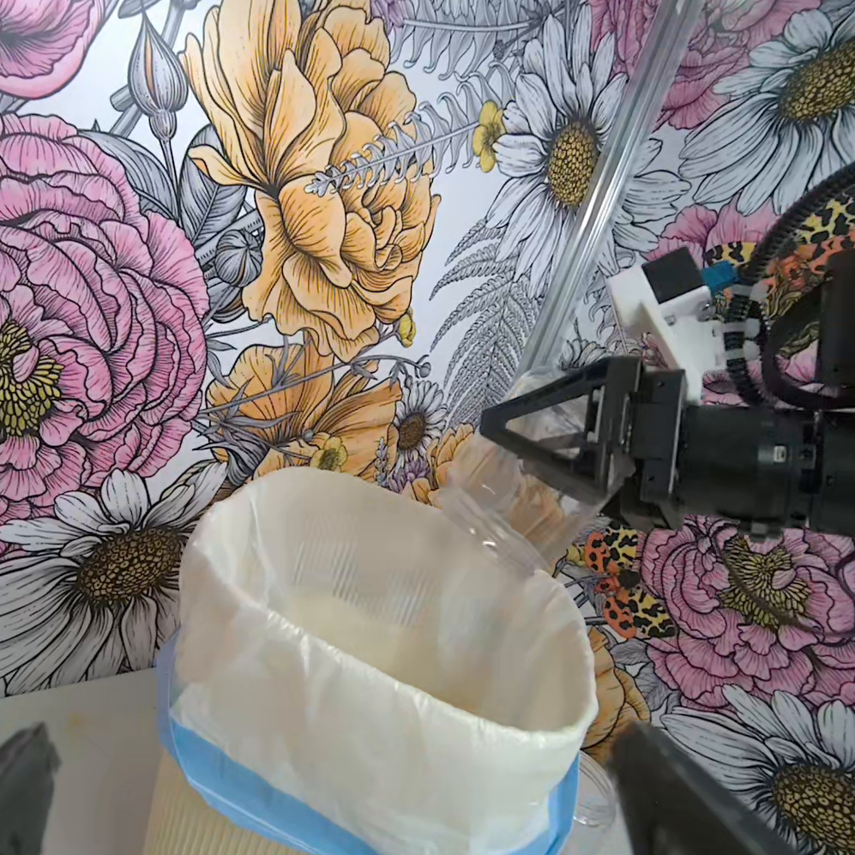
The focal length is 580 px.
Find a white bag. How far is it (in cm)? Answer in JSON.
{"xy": [407, 737], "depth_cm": 26.3}
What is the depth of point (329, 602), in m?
0.525
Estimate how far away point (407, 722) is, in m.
0.263
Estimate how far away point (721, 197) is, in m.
0.743
